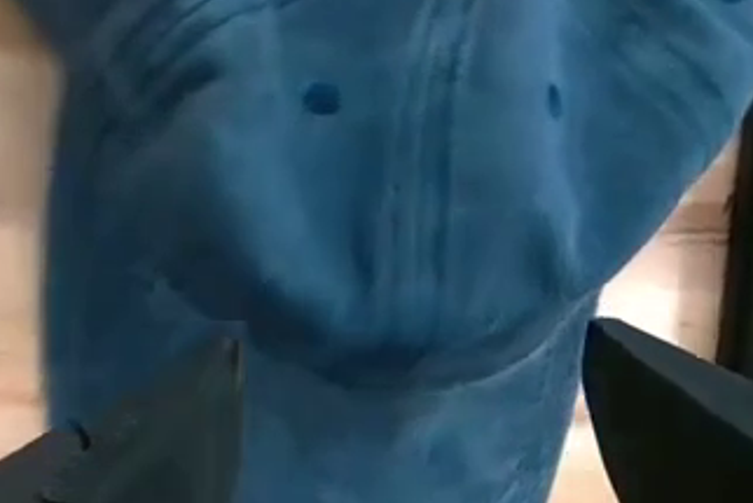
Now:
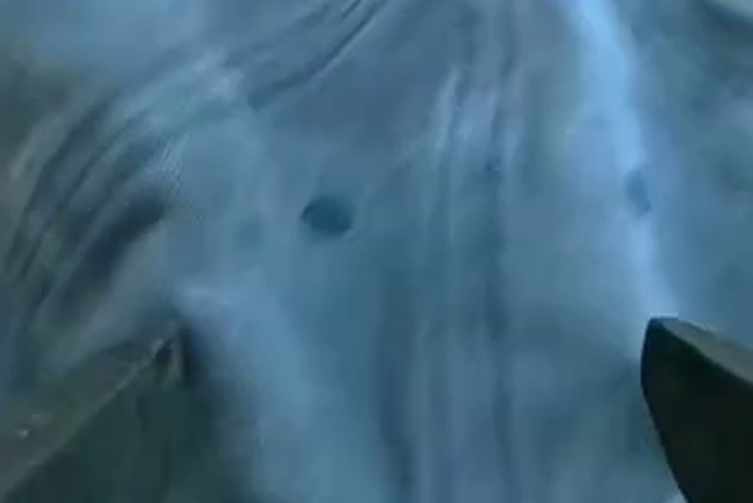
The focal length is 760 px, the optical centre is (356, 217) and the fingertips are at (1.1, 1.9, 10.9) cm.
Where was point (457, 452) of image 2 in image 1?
[405, 261]
